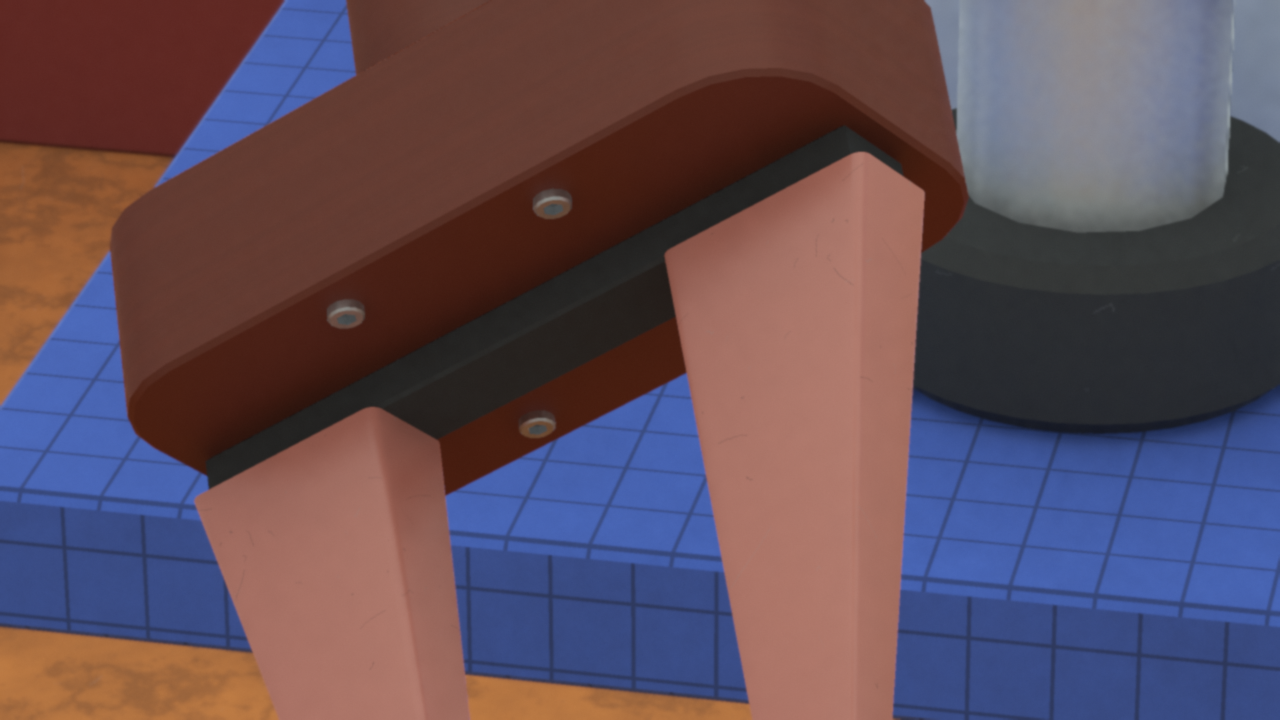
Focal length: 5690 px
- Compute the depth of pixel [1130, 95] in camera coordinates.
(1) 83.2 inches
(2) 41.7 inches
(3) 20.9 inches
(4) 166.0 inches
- 2
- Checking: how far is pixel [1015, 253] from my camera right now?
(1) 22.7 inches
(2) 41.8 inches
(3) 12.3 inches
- 2
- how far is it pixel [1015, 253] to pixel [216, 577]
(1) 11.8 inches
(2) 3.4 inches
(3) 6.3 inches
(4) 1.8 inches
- 3
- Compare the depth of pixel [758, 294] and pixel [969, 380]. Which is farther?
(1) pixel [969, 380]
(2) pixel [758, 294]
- 1
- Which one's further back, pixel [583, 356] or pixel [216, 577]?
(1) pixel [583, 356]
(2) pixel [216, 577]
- 2
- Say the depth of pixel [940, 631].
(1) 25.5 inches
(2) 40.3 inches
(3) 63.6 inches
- 2
